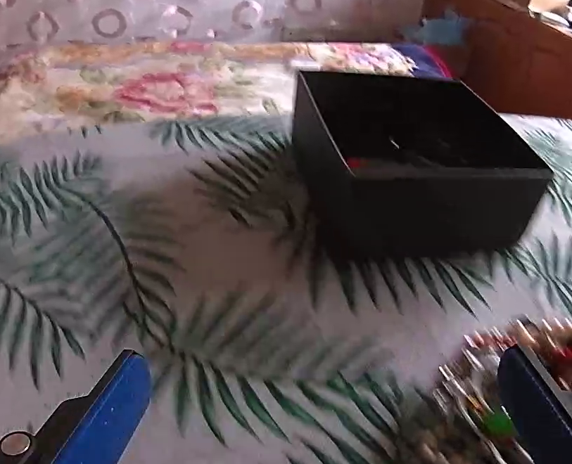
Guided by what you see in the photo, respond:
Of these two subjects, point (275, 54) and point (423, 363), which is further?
point (275, 54)

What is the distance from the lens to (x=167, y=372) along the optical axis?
17.1cm

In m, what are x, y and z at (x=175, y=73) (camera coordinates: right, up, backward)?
(-0.312, 0.436, -1.118)

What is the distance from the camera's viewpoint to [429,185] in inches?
7.70

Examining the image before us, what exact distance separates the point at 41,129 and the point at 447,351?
2.986ft

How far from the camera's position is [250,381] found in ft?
0.563

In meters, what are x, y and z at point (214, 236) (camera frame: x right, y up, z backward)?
(-0.039, -0.003, -0.234)

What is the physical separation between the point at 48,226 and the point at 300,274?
0.497 feet

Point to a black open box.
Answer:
(418,166)

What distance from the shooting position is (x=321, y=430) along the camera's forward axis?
0.157 meters

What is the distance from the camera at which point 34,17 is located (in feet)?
5.145

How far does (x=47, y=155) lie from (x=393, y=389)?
10.92 inches

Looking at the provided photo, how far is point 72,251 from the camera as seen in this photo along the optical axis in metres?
0.217

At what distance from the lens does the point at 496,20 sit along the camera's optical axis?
5.054 feet

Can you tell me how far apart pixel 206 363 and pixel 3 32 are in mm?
2134

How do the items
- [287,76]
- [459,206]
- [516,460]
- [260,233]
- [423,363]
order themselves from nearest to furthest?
1. [516,460]
2. [423,363]
3. [459,206]
4. [260,233]
5. [287,76]

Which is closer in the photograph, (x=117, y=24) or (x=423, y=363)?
(x=423, y=363)

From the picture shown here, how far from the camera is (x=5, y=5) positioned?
4.832ft
